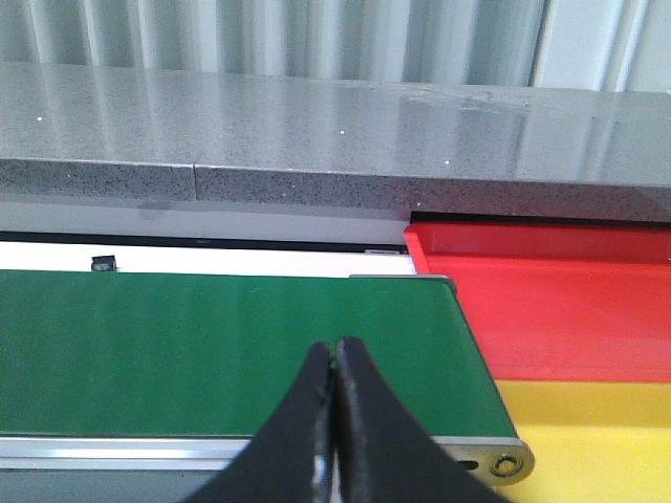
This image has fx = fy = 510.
### Quick one: in the hand's frame, is the yellow tray @ x=587, y=441 up or down from the tool line, and how far (millimetres)? A rough figure will do. Positive means down.
+169

### Estimate the left/right move needed to align the gripper with the red tray @ x=556, y=315. Report lengths in millimetres. A rough figure will do. Positive means left.
-196

### How far should the hand move laterally to line up with the green belt @ x=211, y=351 (millimetres)? A rough figure will do. Count left as positive.
+74

### How far must the arm move sideways so the gripper is aligned with the yellow tray @ x=587, y=441 (millimetres)? A rough figure will do. Count left as positive.
-160

### What is the forward (approach-axis) distance from the jaw tips to the red tray @ x=556, y=315 (millimetres)? A rough figure will do.
318

